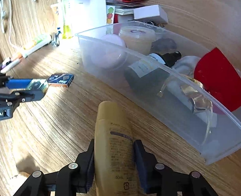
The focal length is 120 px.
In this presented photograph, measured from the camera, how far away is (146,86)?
13.1 centimetres

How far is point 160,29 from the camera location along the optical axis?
21.6 centimetres

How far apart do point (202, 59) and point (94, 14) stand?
0.947 feet

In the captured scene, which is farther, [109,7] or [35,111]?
[109,7]

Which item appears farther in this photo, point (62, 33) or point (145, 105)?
point (62, 33)

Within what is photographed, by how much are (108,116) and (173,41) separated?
0.688ft

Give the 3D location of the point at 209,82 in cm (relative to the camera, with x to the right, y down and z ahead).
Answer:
(9.5, -1.9, 10.4)

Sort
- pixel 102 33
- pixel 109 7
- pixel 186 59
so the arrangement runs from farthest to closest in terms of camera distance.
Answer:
pixel 109 7, pixel 102 33, pixel 186 59

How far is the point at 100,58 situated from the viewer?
0.528 ft

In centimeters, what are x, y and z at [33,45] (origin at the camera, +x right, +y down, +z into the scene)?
(-26.5, -17.5, 28.4)

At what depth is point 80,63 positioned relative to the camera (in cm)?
23.6

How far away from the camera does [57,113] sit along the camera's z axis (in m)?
0.150

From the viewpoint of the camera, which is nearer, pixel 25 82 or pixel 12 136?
pixel 12 136

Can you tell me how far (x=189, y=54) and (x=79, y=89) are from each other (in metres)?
0.215

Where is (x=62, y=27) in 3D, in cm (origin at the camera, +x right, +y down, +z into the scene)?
(-19.3, -24.8, 33.4)

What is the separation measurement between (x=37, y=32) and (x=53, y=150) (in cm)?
41.1

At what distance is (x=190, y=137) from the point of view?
0.397ft

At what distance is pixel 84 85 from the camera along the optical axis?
189 millimetres

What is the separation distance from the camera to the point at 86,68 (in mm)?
207

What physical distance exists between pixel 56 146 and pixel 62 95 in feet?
0.274

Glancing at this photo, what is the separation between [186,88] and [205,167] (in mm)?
107

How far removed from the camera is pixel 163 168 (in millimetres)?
68

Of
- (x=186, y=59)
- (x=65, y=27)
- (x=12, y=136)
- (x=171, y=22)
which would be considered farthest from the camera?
(x=65, y=27)
